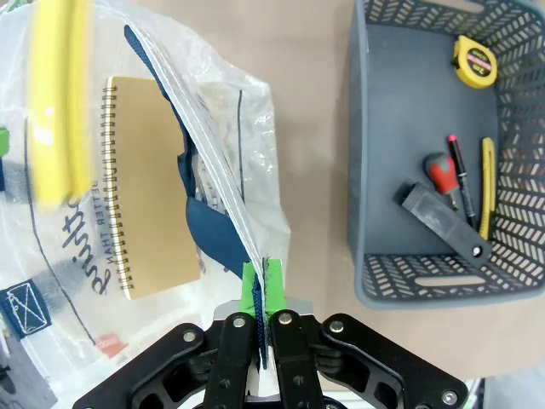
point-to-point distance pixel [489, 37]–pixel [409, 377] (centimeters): 40.4
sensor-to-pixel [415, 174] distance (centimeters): 34.1
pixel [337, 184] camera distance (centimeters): 35.2
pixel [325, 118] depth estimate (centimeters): 34.1
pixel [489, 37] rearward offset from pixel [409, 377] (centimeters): 19.9
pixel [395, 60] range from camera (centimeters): 32.3
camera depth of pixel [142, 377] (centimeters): 7.9
